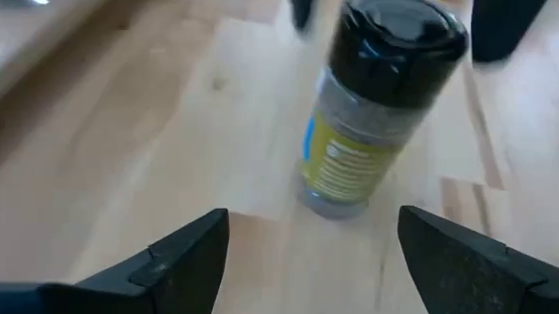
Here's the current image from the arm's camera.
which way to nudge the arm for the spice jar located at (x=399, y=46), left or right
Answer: right
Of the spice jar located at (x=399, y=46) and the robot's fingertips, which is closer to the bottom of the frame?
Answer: the robot's fingertips
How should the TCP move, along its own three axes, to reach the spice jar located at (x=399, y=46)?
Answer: right by 2.6 cm, up by 5.6 cm, forward by 0.8 cm
